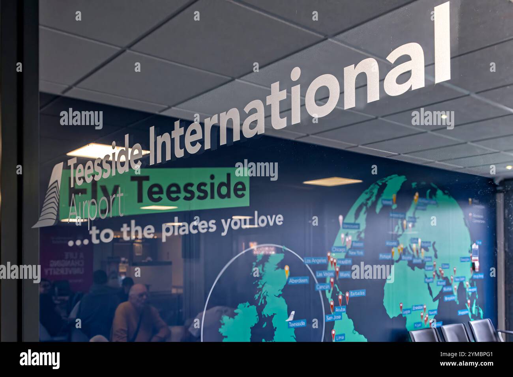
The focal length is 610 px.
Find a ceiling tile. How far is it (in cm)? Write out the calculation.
Position in the image: (150, 80)
Opposite edges: (81, 82), (224, 82)
Size in the image = 224 − 81 = 143 px
Actual size ≈ 65.0 cm
Distance from the camera = focal length × actual size / size in the image = 610 × 65.0 / 143 = 277.3 cm
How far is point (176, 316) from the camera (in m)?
3.043
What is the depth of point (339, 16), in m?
2.366
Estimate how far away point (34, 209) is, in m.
2.216
